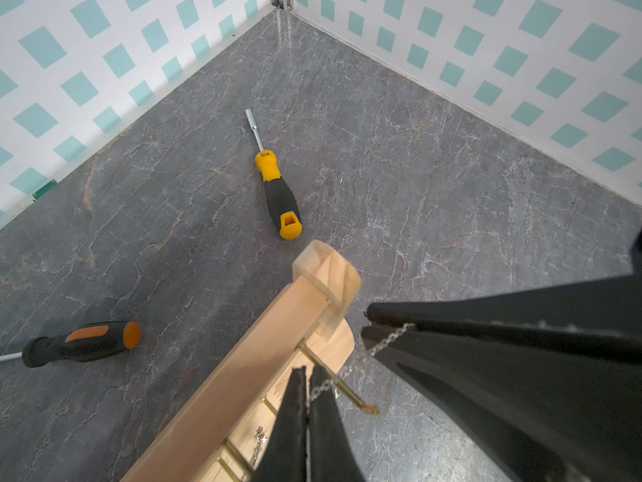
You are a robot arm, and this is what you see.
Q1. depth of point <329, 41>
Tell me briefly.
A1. From the lens, point <329, 41> is about 0.426 m away.

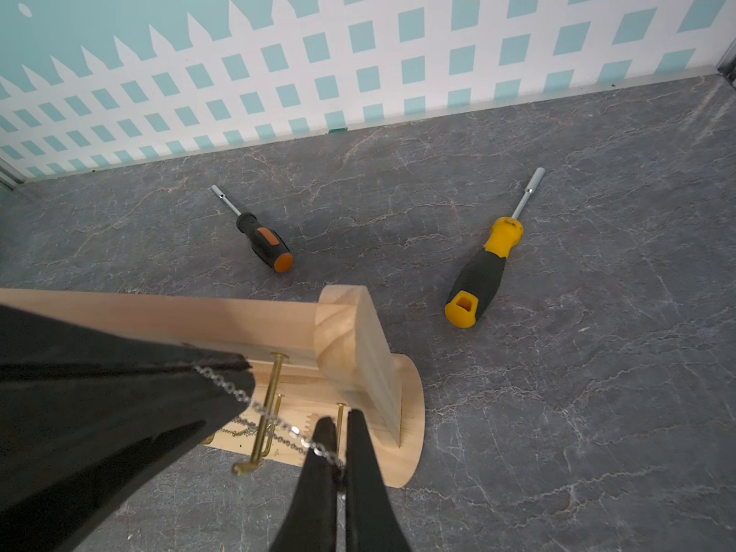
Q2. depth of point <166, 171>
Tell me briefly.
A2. From the lens, point <166, 171> is about 0.476 m away.

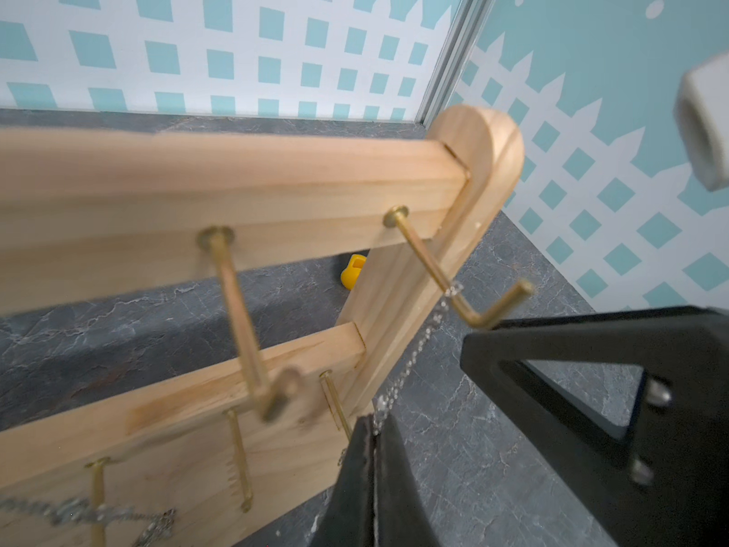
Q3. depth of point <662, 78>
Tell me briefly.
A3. From the lens, point <662, 78> is about 0.318 m away.

